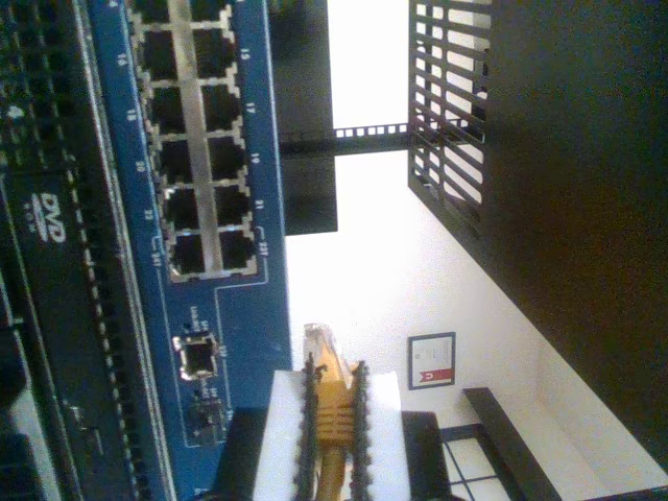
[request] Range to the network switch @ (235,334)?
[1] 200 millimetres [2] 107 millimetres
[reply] [1] 200 millimetres
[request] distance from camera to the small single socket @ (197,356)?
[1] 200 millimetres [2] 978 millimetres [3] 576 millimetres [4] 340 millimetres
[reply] [1] 200 millimetres
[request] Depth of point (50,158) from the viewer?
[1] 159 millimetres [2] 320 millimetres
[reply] [1] 159 millimetres
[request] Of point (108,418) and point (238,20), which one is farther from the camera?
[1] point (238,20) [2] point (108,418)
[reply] [2] point (108,418)
